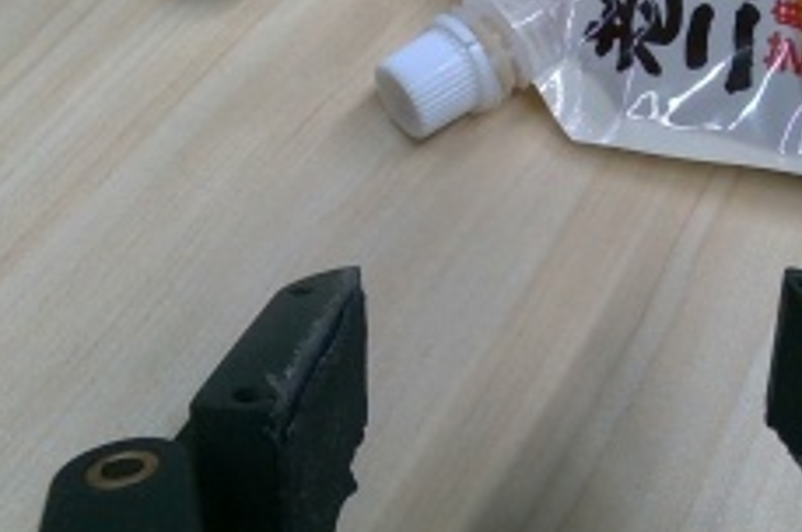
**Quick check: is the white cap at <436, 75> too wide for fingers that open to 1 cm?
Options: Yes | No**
Yes

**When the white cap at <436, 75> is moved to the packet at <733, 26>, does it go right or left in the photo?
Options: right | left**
right

